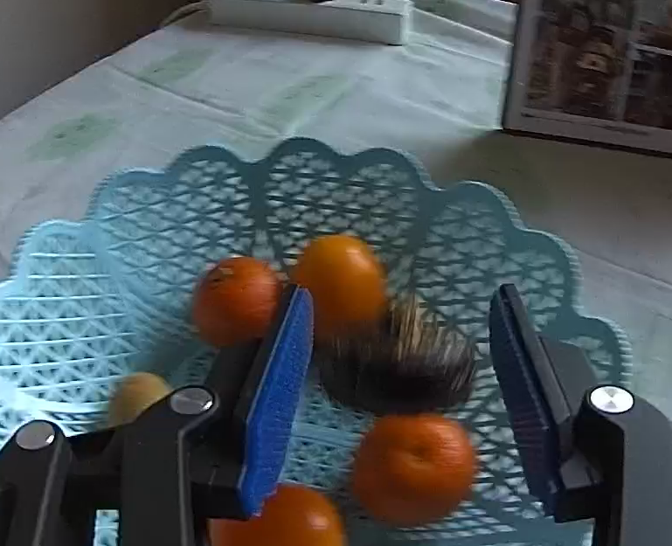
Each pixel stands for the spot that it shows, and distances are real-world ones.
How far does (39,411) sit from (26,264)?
5.4cm

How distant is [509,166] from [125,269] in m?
0.226

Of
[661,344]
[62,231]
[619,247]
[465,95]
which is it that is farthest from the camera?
[465,95]

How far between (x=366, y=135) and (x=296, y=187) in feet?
0.370

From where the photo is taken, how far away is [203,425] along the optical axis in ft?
0.260

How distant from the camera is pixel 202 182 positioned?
0.226m

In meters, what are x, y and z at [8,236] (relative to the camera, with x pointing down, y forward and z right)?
(-0.011, 0.261, -0.184)

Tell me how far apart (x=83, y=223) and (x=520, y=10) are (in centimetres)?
27.9

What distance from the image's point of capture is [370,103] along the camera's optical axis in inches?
13.94

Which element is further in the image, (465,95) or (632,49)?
(465,95)

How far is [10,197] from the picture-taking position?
0.283 meters

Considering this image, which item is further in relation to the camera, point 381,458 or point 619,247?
point 619,247

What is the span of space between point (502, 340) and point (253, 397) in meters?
0.051

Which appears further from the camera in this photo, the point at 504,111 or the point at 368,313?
the point at 504,111

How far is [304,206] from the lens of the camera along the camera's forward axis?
0.234m

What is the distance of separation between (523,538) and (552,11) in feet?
0.980

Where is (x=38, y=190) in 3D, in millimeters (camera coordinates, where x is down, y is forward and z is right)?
(-41, 288, -182)

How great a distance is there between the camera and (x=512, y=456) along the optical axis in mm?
166

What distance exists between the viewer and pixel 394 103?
0.355 m

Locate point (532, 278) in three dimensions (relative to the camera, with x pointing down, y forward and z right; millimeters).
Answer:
(4, 188, 72)

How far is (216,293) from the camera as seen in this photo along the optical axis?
0.198m

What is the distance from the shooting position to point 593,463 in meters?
0.070

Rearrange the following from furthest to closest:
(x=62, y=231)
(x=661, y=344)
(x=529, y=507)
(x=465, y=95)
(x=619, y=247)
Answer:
(x=465, y=95) > (x=619, y=247) > (x=661, y=344) > (x=62, y=231) > (x=529, y=507)
